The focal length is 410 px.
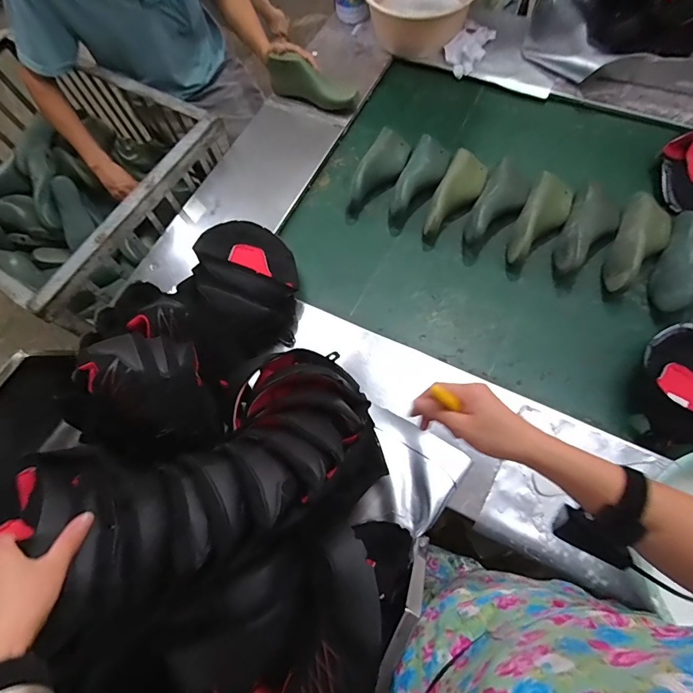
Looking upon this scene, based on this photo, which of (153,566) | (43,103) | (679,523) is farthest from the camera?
(43,103)

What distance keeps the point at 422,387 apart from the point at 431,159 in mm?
562

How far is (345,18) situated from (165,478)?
4.143 ft

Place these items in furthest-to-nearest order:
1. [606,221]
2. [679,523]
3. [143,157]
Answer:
1. [143,157]
2. [606,221]
3. [679,523]

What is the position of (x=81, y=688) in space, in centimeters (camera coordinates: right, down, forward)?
(-30.2, 39.0, 46.2)

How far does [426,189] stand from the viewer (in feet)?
3.037

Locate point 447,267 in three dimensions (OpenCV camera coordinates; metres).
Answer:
(0.224, -0.175, 0.899)

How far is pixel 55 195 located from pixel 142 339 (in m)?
0.915

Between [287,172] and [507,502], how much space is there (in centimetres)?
86.8

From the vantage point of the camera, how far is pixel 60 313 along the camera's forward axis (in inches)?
32.96

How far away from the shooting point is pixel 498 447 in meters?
0.400

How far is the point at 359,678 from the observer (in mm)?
430

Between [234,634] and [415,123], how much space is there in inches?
44.65

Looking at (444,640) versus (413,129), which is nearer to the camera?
(444,640)

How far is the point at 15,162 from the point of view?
1.209 metres

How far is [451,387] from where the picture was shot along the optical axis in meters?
0.442

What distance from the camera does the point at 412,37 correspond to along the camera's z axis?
1.043 m

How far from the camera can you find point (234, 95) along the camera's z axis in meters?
1.176

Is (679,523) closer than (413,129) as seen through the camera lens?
Yes

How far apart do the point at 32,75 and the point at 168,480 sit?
1140 millimetres

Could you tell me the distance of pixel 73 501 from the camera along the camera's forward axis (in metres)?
0.435

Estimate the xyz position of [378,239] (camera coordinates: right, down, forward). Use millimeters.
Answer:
(77, -260, 980)

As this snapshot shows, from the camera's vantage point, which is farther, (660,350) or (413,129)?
(413,129)
